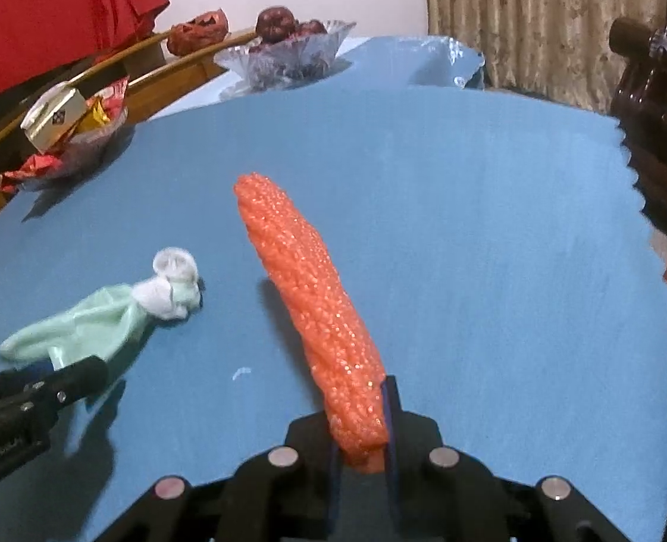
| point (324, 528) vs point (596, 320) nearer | point (324, 528) |
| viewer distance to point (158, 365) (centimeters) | 19.7 |
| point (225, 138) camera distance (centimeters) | 42.8 |
